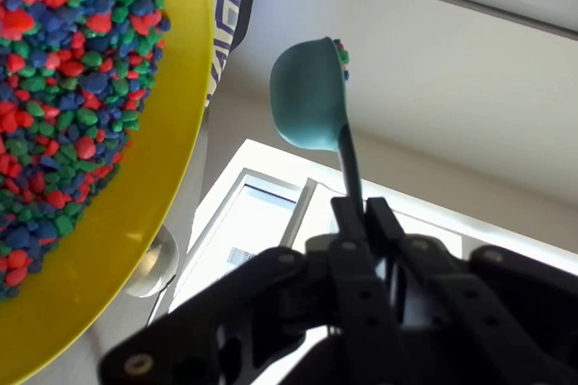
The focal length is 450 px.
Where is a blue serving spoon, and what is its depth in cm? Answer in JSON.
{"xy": [307, 95], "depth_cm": 18.8}
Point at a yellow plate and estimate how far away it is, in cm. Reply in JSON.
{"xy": [185, 122], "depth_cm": 24.8}
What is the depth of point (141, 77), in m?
0.201
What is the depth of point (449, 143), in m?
1.697
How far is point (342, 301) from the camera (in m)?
0.095
